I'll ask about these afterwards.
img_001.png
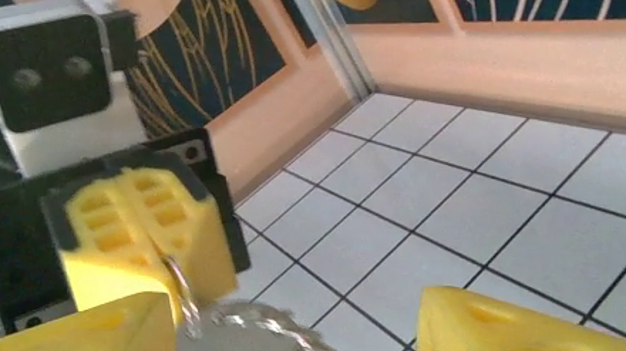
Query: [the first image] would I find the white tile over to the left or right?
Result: right
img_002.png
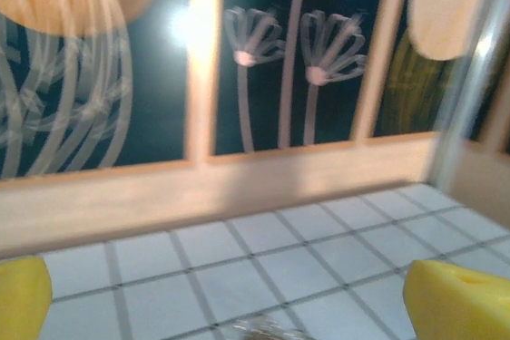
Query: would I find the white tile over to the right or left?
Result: left
